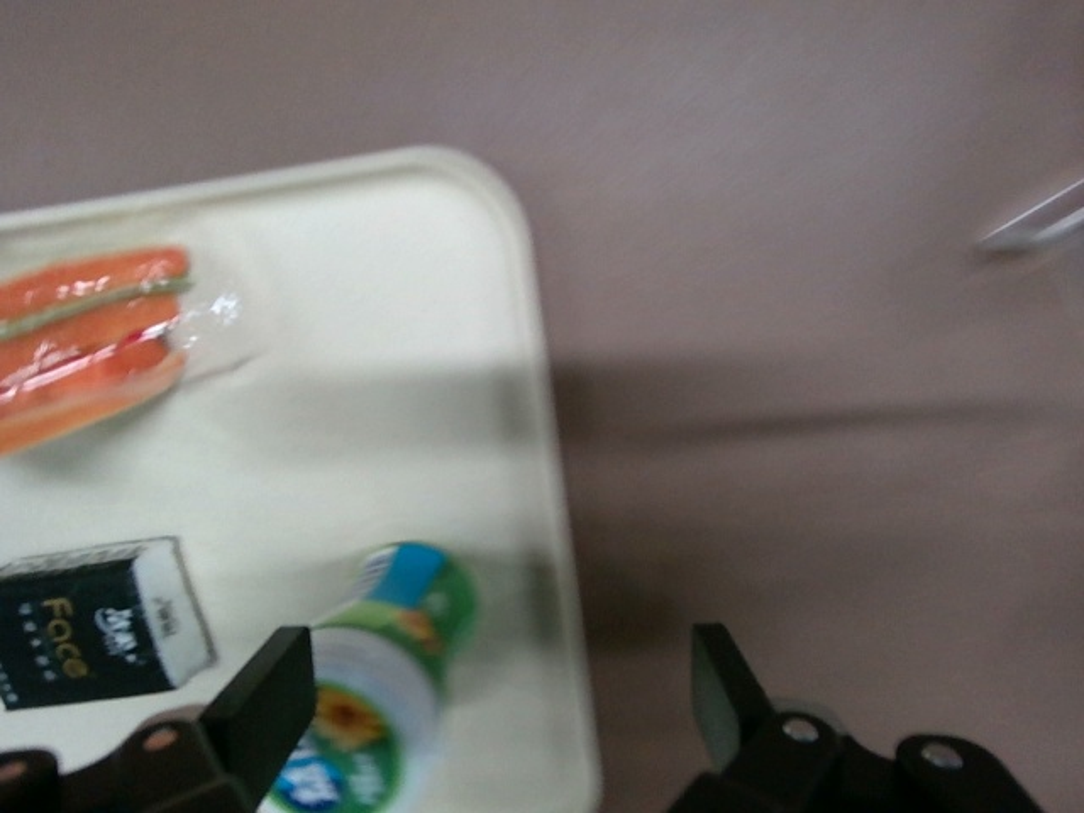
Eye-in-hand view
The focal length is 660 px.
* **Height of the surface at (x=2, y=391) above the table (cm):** 5.7
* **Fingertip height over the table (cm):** 8.8
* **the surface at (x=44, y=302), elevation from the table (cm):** 4.4
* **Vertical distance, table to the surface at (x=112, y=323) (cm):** 2.6
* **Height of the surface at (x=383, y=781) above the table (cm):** 8.6
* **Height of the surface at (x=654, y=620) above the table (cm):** 0.0
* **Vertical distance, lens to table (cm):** 22.7
